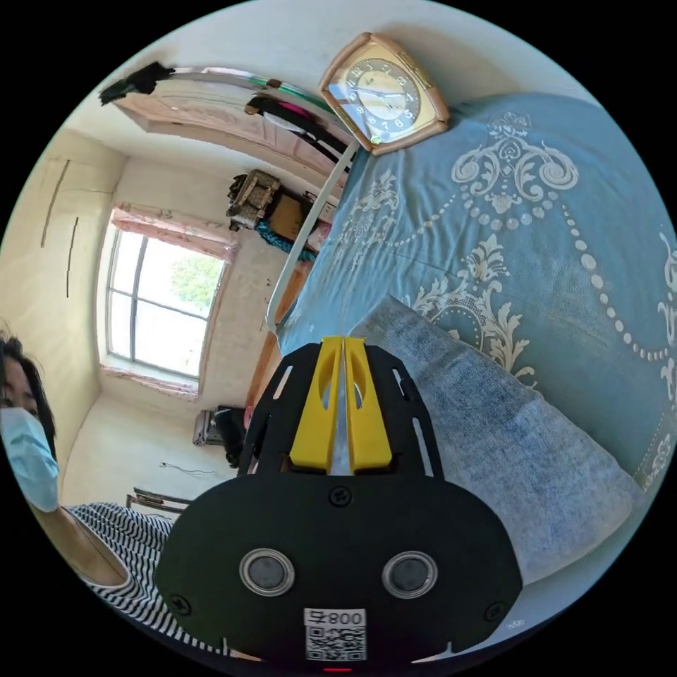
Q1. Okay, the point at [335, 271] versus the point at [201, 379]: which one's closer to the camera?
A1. point at [335, 271]

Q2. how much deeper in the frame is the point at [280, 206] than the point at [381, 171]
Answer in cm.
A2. 130.4

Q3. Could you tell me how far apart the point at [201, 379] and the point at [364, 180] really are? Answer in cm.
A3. 393.3

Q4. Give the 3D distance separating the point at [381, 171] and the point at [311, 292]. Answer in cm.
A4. 51.1

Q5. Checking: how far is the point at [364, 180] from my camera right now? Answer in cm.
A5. 59.6

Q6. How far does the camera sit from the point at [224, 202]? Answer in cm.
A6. 204.7

